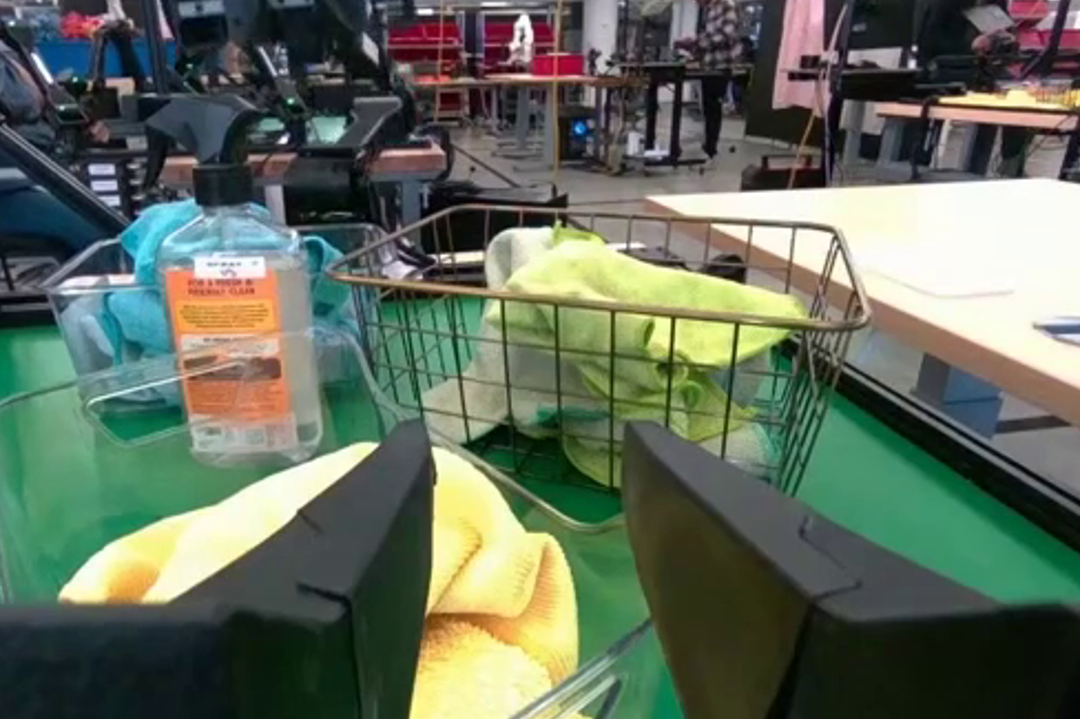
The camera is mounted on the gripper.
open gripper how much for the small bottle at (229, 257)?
around 7.9 centimeters

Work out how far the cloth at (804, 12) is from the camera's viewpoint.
around 444.9 centimeters

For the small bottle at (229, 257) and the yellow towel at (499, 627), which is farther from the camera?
the small bottle

